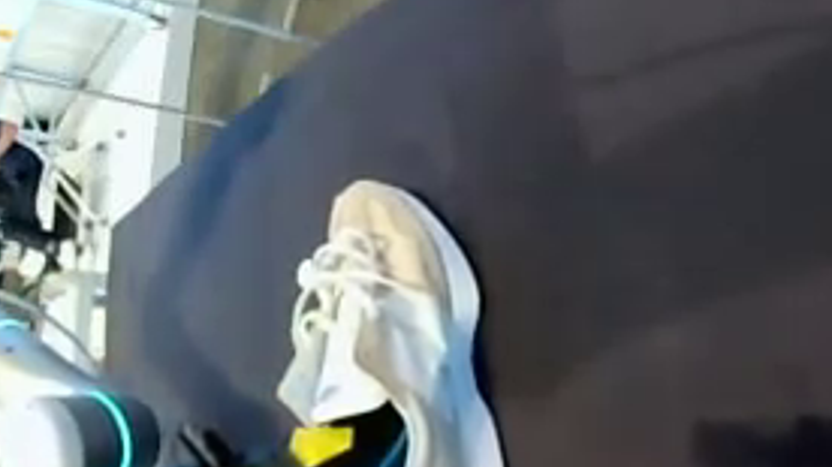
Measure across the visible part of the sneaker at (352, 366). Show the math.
Actual size ≈ 13.2 cm
Edge pixels: (285, 377), (470, 349)
Size in pixels = √((470 - 285)² + (377 - 349)²) = 187 px
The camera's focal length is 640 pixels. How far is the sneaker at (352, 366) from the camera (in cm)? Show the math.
Depth = focal length · actual size / size in pixels = 640 · 13.2 / 187 = 45.2 cm
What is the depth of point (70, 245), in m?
3.718
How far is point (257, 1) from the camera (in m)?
2.686
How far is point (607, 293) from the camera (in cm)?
38.6
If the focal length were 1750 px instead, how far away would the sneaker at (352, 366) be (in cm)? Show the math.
Depth = focal length · actual size / size in pixels = 1750 · 13.2 / 187 = 123.5 cm
